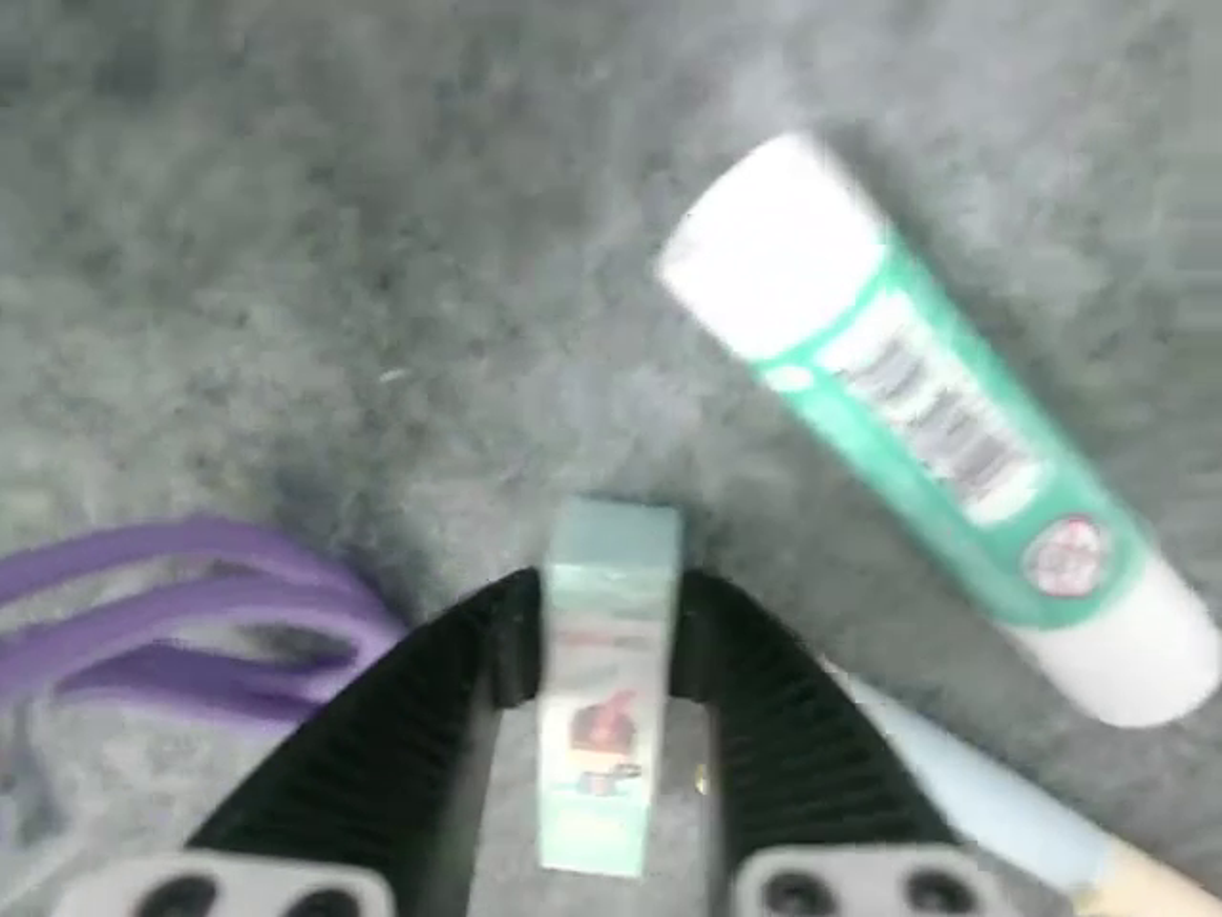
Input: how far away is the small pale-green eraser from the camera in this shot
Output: About 13.1 centimetres.
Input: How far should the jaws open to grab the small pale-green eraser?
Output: About 1.8 centimetres.
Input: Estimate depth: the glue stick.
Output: About 11.0 centimetres.
